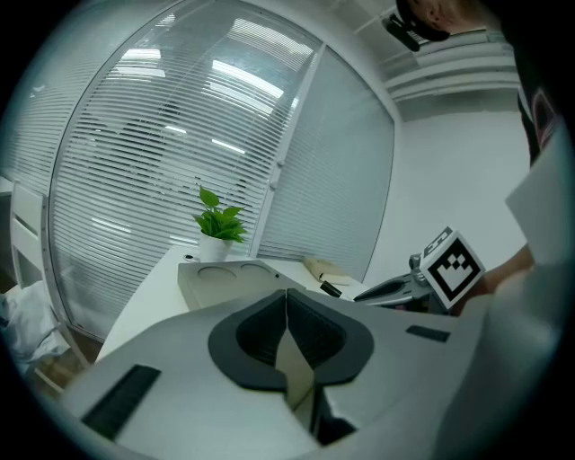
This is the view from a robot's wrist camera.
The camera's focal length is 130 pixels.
Q: Which of the two, point (187,269) or point (346,241), is further from the camera?
A: Point (346,241) lies farther out.
Q: Which of the two, point (193,146) or point (327,144), is further from the camera?
A: Point (327,144) lies farther out.
Q: Which of the two, point (394,192) or point (321,343), is further from the camera?
A: Point (394,192) lies farther out.
